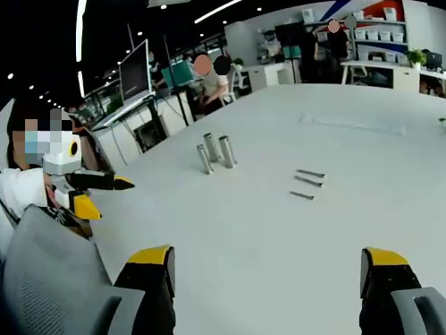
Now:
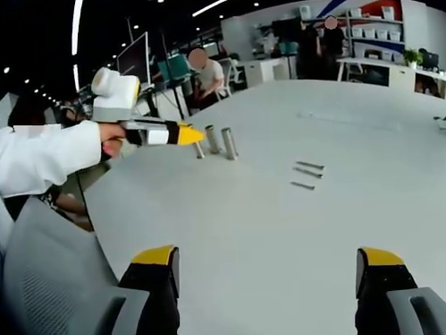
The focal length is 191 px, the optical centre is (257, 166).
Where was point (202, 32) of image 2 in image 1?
[206, 38]
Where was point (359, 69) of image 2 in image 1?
[363, 72]
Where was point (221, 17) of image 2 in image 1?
[224, 22]
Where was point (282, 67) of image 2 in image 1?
[286, 72]
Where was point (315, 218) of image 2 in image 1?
[313, 229]
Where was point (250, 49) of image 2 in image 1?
[255, 54]
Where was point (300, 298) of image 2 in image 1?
[295, 313]
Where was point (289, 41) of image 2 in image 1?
[292, 45]
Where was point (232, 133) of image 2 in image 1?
[230, 141]
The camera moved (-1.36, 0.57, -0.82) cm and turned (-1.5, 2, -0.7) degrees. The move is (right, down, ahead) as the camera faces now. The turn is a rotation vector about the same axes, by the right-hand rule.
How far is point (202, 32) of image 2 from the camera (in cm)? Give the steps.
Match in image 1: (206, 38)
Lens distortion: too large to triangulate
Estimated depth ≈ 440.0 cm
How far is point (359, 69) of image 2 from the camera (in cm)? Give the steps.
Match in image 1: (363, 72)
Lens distortion: too large to triangulate
Estimated depth ≈ 320.0 cm
